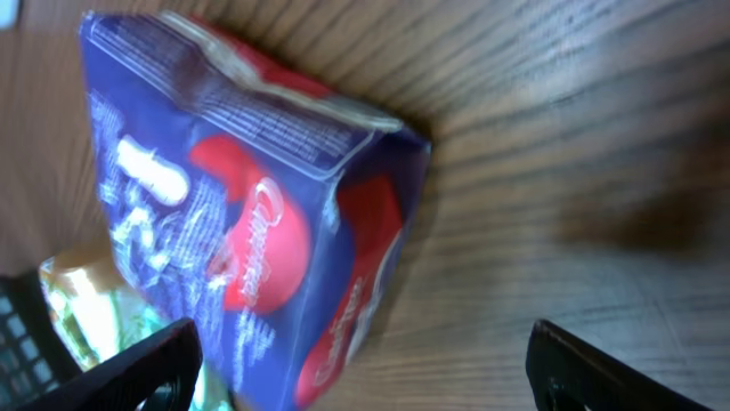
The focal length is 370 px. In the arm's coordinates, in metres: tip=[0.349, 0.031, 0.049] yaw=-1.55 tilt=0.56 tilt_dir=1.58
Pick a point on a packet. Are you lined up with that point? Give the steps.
Packet: at (262, 172)
Spot straight below the gripper: (443, 244)
Offset right in the image ≈ -0.035 m
Offset up in the image ≈ 0.037 m
Image right, in the arm's axes = (cos(yaw), sin(yaw)) = (cos(-1.55), sin(-1.55)) = (0.021, -1.000)
Image up, in the arm's axes = (-sin(yaw), cos(yaw)) = (1.000, 0.021)
Move = offset right · image right + offset up · image up = -0.035 · (0.021, -1.000) + 0.037 · (1.000, 0.021) = (0.036, 0.036) m
New position = tip + move = (0.349, 0.031) + (0.036, 0.036) = (0.385, 0.067) m
Distance to move = √(0.036² + 0.036²) = 0.051 m
Lined up (within 0.02 m)? 0.051 ≥ 0.02, so no
